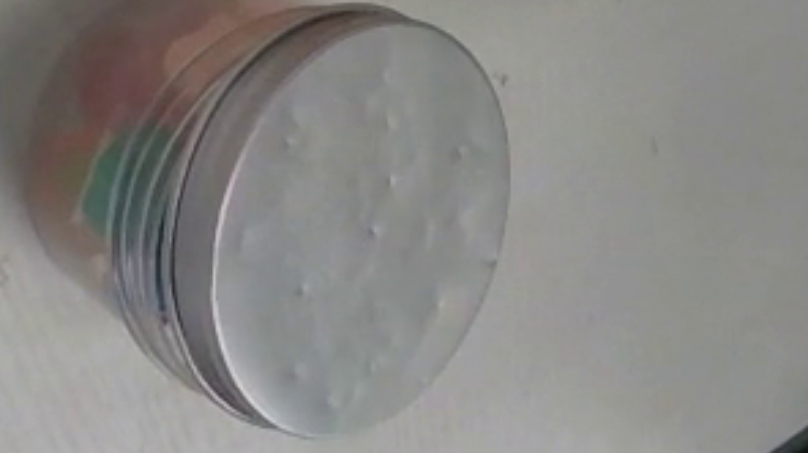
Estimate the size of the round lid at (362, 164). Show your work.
True span ~ 8.0 cm
Edge pixels: (261, 418), (418, 25)
Span in pixels = sqrt((418 - 261)**2 + (418 - 25)**2) = 423 px
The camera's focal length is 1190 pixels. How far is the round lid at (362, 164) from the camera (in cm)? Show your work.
Depth = focal length * true span / span in pixels = 1190 * 8.0 / 423 = 22.5 cm
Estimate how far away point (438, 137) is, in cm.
23.4
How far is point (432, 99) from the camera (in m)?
0.230
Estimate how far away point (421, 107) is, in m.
0.229
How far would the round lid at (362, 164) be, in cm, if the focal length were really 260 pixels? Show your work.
Depth = focal length * true span / span in pixels = 260 * 8.0 / 423 = 4.9 cm
